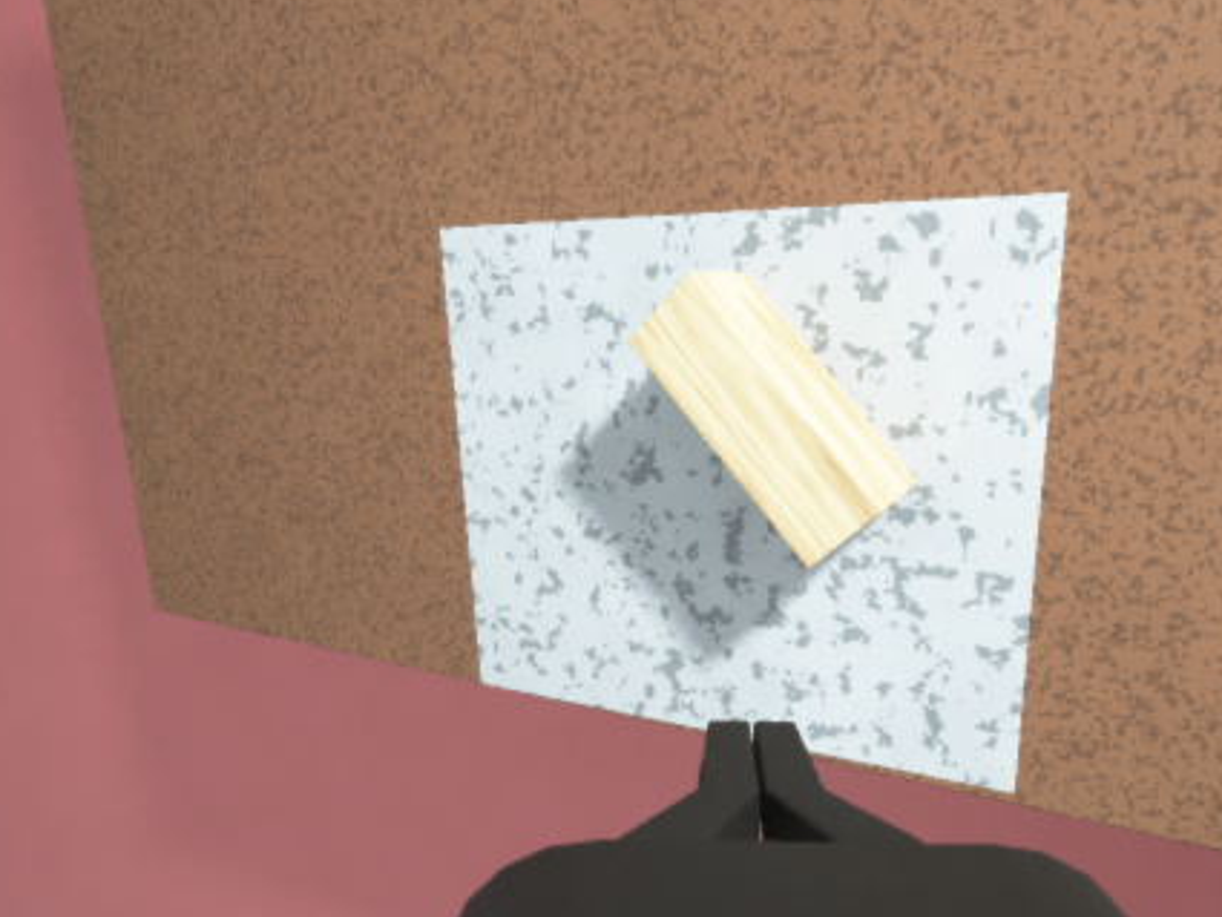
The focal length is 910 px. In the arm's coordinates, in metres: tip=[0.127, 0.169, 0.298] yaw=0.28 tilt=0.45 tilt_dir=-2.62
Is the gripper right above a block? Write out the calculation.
Block: pixel (772, 412)
Spot straight below the gripper: (989, 469)
Error right in the picture ~ -0.083 m
Error up in the picture ~ 0.028 m
Picture right, in the arm's axes = (cos(yaw), sin(yaw)) = (cos(0.28), sin(0.28)) = (0.961, 0.276)
Picture up, in the arm's axes = (-sin(yaw), cos(yaw)) = (-0.276, 0.961)
Move = error right * picture right + error up * picture up = -0.083 * (0.961, 0.276) + 0.028 * (-0.276, 0.961) = (-0.087, 0.004) m
New position = tip + move = (0.127, 0.169) + (-0.087, 0.004) = (0.040, 0.173) m
Length of the move = sqrt((-0.087)**2 + 0.004**2) = 0.087 m
Lined up (within 0.02 m)? 0.087 >= 0.02, so no
